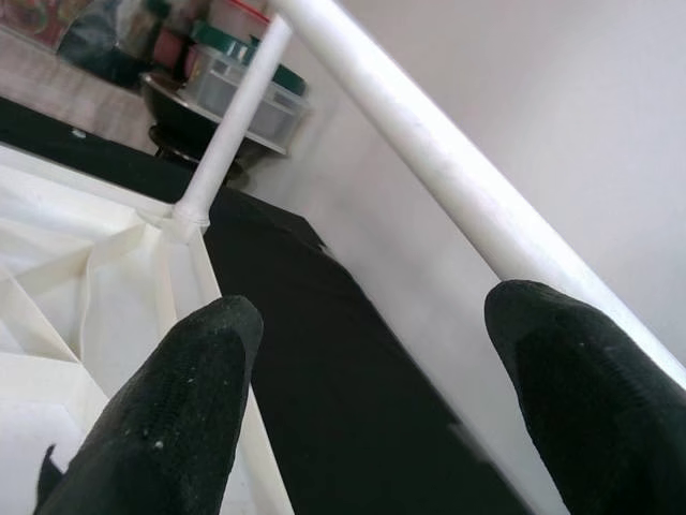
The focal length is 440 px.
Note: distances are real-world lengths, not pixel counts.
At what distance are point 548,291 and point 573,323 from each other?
0.02 meters

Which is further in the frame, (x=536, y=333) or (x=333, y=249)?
(x=333, y=249)

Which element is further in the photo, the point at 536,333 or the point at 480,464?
the point at 480,464

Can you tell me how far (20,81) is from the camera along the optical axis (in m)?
1.01

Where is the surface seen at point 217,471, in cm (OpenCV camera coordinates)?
(-2.0, 3.3, 6.9)

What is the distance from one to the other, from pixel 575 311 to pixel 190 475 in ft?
0.22

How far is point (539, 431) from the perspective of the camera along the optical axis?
0.258 ft

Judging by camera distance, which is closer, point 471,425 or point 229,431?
point 229,431

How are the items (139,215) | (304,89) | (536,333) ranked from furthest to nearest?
1. (304,89)
2. (139,215)
3. (536,333)

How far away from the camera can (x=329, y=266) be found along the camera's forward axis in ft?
2.99

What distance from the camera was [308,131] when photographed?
1.06 m

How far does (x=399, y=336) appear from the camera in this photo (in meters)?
0.76

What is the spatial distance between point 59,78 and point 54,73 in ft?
0.05

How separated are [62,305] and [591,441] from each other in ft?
1.21

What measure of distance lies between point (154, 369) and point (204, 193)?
568mm

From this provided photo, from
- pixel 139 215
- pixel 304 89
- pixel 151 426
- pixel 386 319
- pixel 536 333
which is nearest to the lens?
pixel 151 426

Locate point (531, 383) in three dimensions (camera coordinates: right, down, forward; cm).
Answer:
(3.5, 2.3, 8.2)

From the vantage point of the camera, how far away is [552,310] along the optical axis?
80 millimetres

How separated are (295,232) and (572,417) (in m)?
0.94

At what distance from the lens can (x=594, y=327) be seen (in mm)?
72

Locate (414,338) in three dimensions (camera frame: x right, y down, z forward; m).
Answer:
(0.116, 0.132, 0.735)

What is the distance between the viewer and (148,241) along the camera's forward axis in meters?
0.51

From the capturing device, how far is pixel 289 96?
107.1cm
